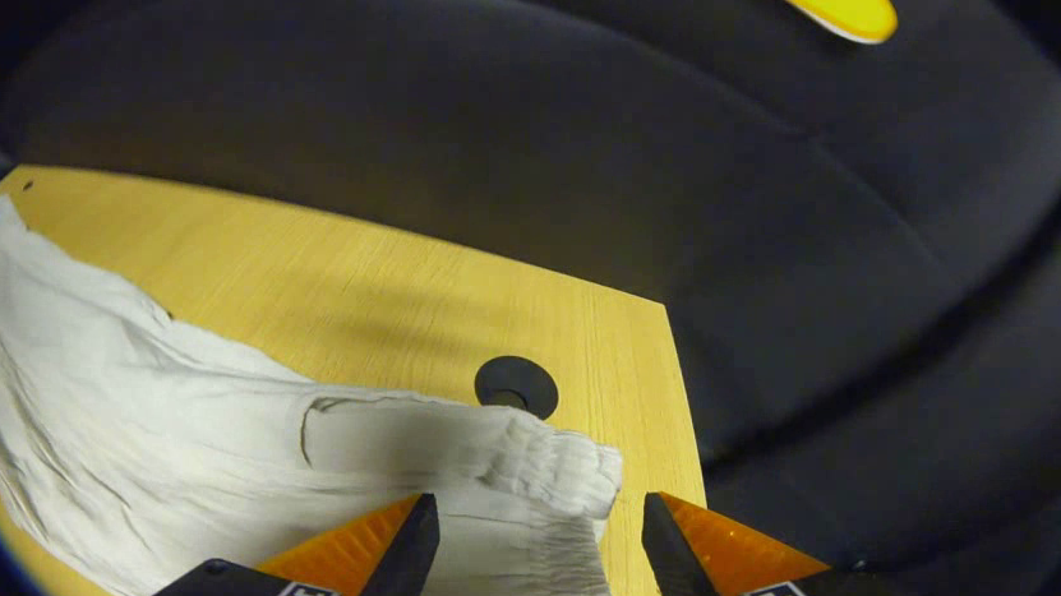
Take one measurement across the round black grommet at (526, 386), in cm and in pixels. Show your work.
True size ~ 5.5 cm
Endpoints: (477, 374), (556, 394)
Size in pixels = sqrt((556 - 477)**2 + (394 - 374)**2) = 81 px
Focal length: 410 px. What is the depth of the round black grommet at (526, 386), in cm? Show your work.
Distance from the camera = focal length * true size / size in pixels = 410 * 5.5 / 81 = 27.8 cm
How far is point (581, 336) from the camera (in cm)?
32.8
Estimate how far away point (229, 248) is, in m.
0.265
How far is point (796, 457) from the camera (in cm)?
36.7
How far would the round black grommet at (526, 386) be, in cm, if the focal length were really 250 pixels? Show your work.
Distance from the camera = focal length * true size / size in pixels = 250 * 5.5 / 81 = 17.0 cm
